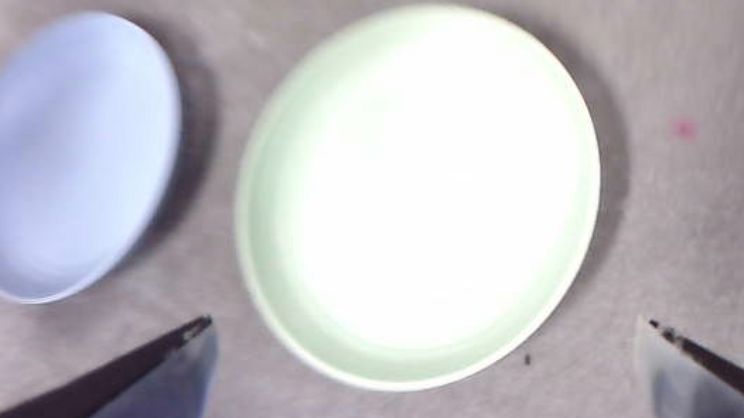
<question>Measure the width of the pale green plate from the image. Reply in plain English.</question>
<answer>I'd put it at 20.5 cm.</answer>
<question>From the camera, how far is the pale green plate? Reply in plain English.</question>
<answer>35.0 cm.</answer>
